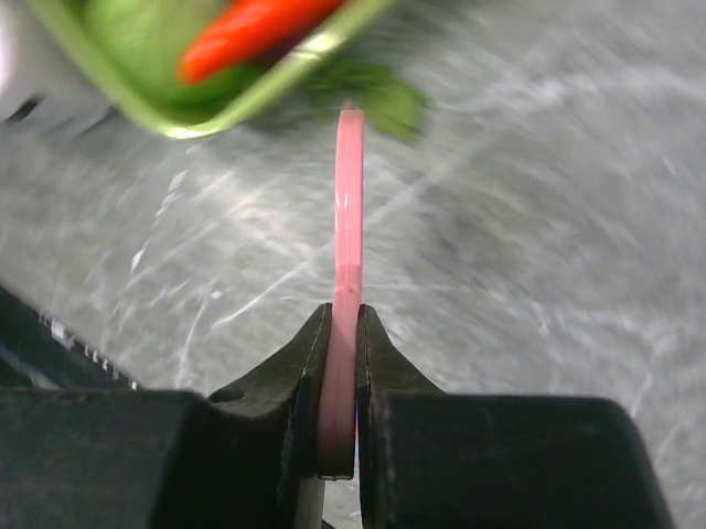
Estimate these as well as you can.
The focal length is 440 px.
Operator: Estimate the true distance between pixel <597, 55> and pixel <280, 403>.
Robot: About 354 mm
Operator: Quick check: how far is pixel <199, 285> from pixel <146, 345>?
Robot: About 90 mm
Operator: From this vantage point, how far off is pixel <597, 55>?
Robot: About 314 mm
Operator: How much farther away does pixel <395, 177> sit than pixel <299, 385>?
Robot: About 277 mm
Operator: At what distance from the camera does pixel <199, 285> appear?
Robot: About 409 mm
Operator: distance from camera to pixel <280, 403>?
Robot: About 67 mm
